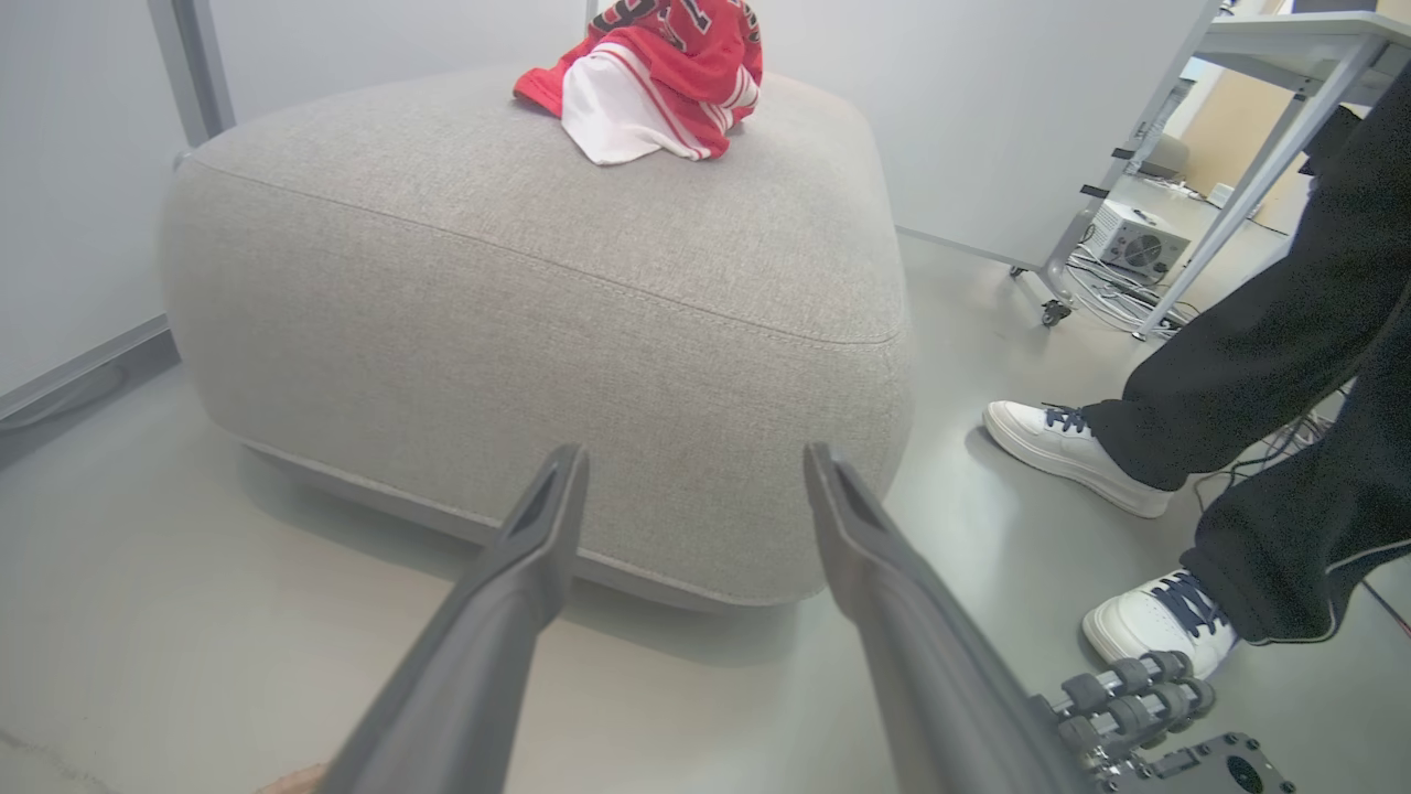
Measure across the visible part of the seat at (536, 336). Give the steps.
Physical size ≈ 54.3 cm
Opposite edges: (171, 329), (916, 345)
Size in pixels = √((916 − 171)² + (345 − 329)²) = 745 px
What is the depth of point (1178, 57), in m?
1.075
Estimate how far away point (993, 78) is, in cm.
119.4
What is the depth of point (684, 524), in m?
0.381
